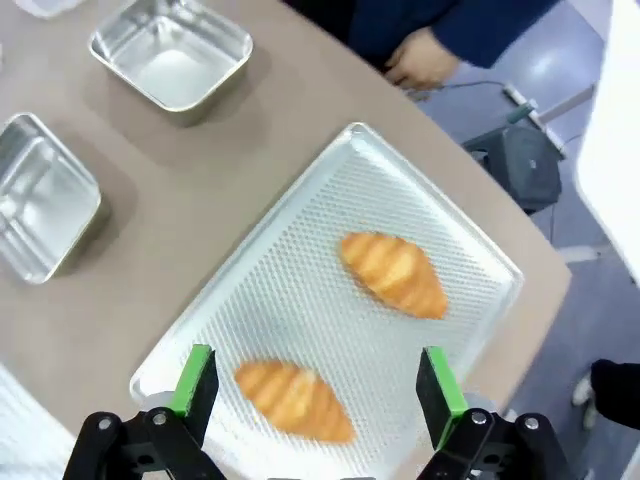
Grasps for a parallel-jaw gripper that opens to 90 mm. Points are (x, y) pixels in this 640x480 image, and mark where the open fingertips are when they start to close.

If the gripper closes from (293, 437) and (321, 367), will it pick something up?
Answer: Yes

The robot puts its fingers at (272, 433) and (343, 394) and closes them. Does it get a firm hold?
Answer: Yes

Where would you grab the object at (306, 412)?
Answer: [[284, 437], [313, 362]]

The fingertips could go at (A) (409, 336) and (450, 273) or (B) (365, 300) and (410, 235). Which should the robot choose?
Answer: B

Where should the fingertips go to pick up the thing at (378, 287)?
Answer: [[371, 305], [415, 239]]

